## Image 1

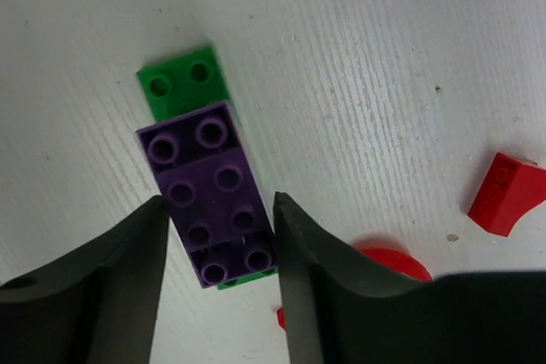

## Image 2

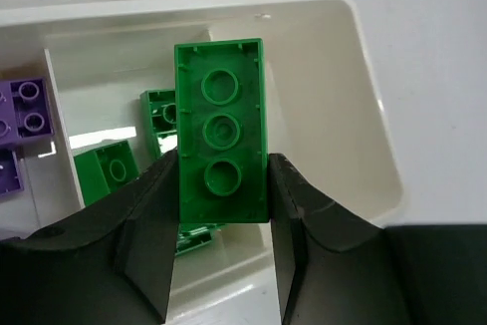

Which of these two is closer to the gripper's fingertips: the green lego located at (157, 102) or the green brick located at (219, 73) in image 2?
The green brick.
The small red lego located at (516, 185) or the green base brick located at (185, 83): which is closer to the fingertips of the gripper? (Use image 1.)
The green base brick.
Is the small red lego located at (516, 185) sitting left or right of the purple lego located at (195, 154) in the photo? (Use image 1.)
Right.
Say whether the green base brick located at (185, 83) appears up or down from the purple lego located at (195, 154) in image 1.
Up.
